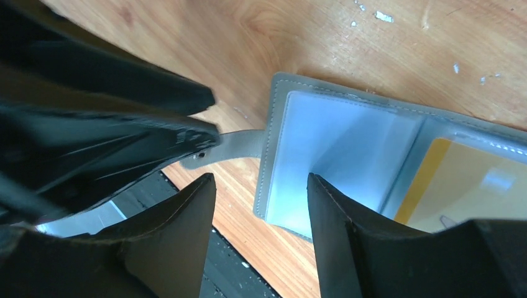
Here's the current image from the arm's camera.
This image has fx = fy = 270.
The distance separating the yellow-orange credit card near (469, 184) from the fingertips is 10.2 cm.
